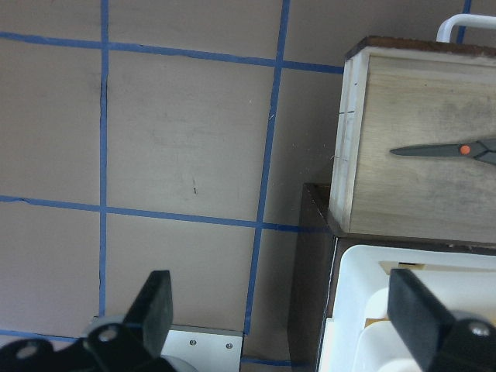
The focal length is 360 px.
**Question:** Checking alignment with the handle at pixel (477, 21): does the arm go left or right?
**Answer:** right

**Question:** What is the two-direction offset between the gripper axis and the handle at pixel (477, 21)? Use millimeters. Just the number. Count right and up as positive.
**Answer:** [200, 154]

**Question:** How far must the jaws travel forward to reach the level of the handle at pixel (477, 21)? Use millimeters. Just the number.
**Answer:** 231

